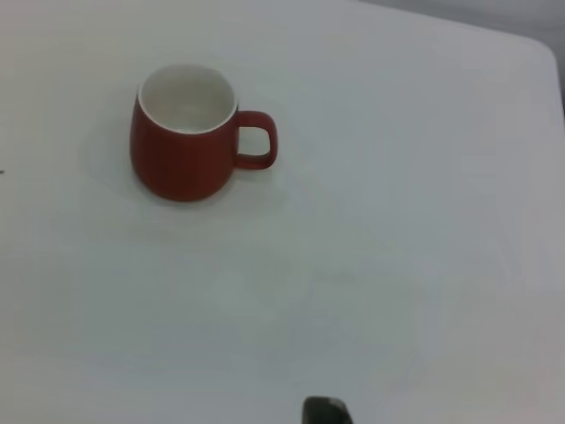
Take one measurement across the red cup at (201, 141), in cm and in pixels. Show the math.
Real span ≈ 11.1 cm
Opposite edges: (166, 67), (223, 185)
Span in pixels = √((223 - 166)² + (185 - 67)²) = 131 px
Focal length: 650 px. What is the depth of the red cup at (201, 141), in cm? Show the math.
Depth = focal length · real span / span in pixels = 650 · 11.1 / 131 = 55.1 cm
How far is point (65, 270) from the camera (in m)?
0.530
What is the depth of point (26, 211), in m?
0.558
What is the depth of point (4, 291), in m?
0.517
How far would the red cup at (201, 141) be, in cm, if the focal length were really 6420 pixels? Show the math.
Depth = focal length · real span / span in pixels = 6420 · 11.1 / 131 = 544.0 cm
